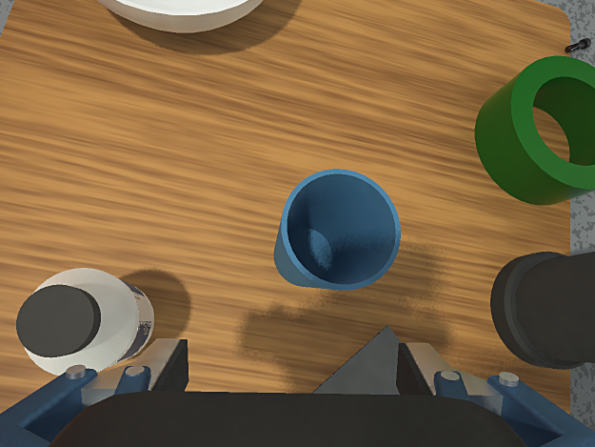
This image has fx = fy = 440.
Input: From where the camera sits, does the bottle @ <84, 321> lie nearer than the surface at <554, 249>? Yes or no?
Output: yes
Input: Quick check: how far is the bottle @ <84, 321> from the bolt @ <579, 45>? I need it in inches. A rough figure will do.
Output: about 19 in
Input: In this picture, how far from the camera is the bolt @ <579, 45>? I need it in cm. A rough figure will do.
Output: about 42 cm
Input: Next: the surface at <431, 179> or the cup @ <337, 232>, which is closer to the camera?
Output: the cup @ <337, 232>
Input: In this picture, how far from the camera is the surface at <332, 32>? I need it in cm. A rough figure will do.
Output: about 38 cm
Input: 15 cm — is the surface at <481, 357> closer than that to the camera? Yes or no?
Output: no
